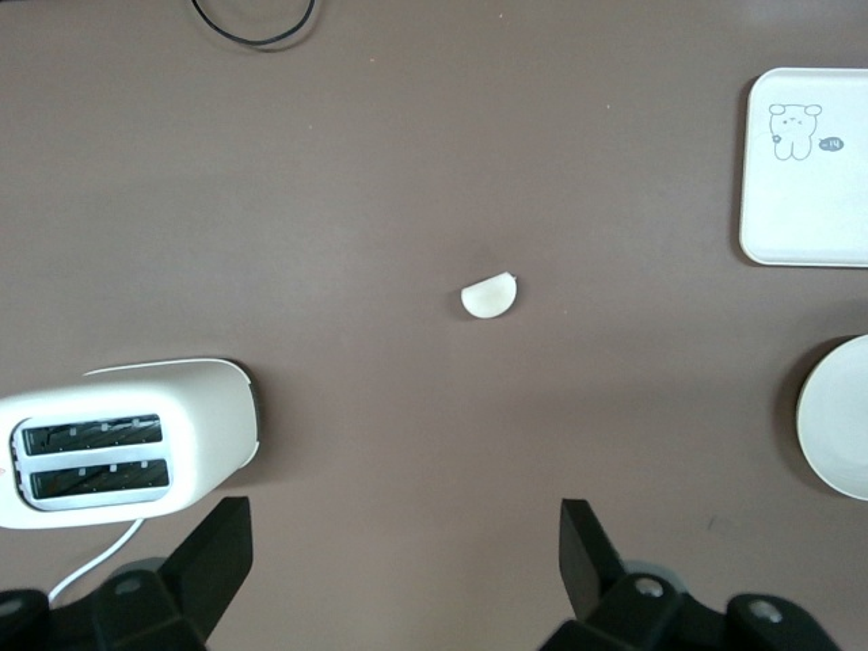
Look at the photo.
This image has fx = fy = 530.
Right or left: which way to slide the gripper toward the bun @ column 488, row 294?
right
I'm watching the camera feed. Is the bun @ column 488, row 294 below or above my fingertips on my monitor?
above
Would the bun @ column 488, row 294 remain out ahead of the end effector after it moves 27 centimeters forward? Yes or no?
yes
